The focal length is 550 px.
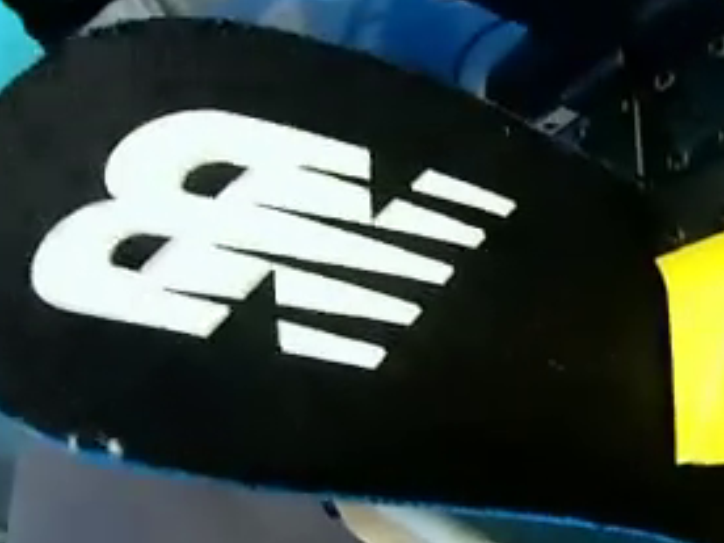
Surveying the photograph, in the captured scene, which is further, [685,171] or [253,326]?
[685,171]

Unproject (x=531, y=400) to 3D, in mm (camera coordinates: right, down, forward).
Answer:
(21, 16, 66)

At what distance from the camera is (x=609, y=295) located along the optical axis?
0.07 metres

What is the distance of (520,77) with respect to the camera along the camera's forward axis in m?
0.14

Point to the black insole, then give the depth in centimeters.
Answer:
[344, 271], 6.3 centimeters

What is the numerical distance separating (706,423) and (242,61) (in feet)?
0.28

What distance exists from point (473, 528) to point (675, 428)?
43 mm

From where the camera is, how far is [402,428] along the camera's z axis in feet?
0.20

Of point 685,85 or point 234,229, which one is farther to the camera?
point 685,85

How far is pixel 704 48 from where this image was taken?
84mm

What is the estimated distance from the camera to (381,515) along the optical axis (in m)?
0.09

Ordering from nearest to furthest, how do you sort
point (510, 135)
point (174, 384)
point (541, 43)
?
point (174, 384), point (510, 135), point (541, 43)

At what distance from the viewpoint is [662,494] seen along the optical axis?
0.07 m

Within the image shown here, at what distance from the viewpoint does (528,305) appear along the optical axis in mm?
69

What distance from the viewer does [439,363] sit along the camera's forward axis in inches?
2.52

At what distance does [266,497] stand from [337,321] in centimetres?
18.3

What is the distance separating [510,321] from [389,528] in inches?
1.94

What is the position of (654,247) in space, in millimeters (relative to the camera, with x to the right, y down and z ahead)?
(46, -5, 79)
